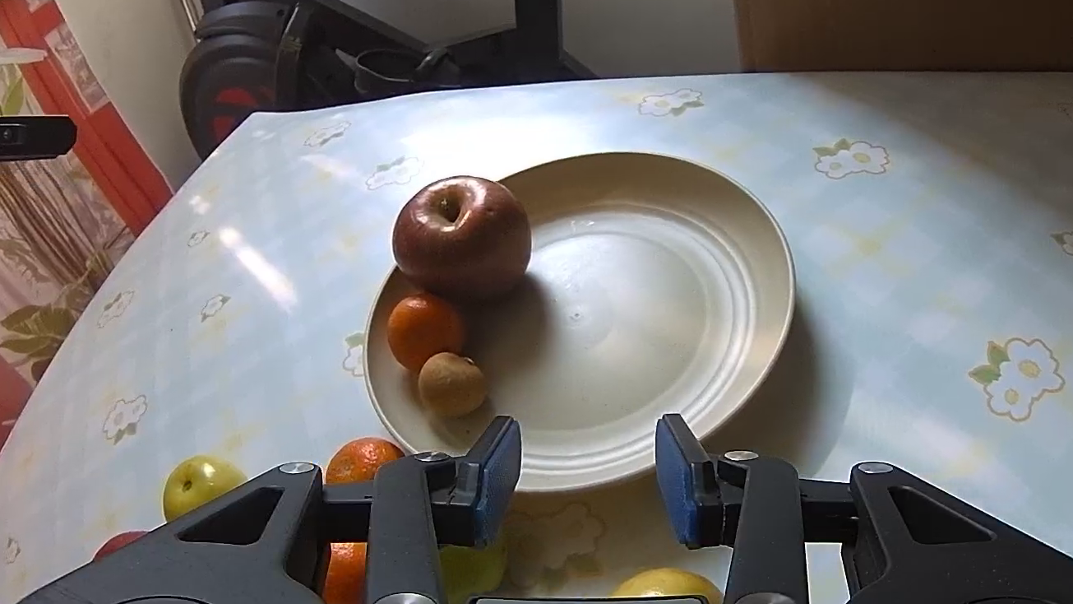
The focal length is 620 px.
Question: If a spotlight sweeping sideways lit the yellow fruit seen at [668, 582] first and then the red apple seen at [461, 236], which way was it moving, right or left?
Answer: Left.

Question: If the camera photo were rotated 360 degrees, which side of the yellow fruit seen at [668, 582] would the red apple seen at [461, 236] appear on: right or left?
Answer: Left.

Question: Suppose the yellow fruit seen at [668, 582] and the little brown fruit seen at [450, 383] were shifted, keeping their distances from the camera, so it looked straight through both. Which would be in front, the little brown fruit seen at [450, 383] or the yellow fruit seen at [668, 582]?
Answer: The yellow fruit.

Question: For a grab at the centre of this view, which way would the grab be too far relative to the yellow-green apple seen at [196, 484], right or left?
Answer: Right.

